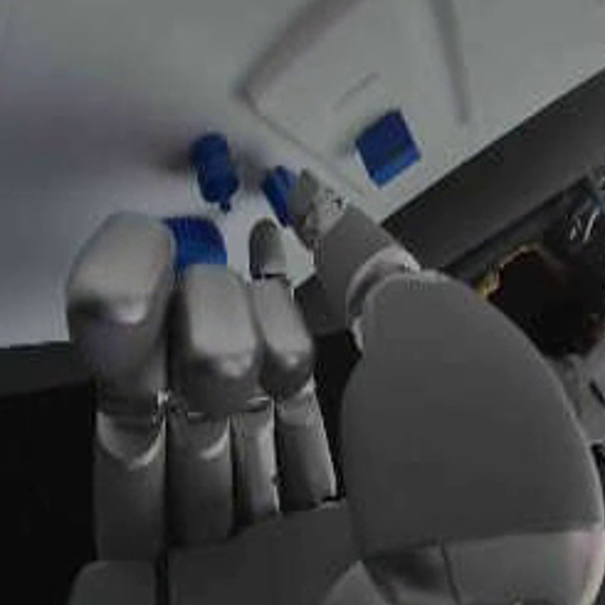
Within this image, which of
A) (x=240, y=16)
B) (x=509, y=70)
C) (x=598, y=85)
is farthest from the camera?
(x=598, y=85)

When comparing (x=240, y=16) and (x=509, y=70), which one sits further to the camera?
(x=509, y=70)

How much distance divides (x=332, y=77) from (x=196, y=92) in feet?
0.14

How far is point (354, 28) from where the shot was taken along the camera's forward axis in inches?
3.29

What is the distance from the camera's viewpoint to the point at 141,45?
0.230 feet

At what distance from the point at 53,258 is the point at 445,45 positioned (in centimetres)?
16.8

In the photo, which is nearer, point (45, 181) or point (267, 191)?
point (45, 181)

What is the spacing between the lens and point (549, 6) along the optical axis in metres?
0.09

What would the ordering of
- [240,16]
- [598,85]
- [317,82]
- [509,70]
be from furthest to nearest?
[598,85] → [509,70] → [317,82] → [240,16]

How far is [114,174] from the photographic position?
0.334ft

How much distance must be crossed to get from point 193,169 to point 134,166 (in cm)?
2.3

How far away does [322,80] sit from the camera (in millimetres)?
97

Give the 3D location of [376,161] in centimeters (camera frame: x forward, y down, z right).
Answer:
(12.3, -4.4, 2.8)

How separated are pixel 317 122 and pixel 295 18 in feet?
0.12

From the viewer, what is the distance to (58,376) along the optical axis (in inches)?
8.87

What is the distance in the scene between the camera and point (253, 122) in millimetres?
111

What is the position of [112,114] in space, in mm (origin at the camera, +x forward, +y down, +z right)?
(83, -43, -56)

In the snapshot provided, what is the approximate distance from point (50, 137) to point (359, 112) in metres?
0.10

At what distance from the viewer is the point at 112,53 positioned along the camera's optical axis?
6.8cm

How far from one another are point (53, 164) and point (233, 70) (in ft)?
0.20

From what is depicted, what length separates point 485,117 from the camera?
161 mm

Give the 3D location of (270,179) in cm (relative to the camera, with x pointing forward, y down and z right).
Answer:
(13.5, -4.1, -1.4)
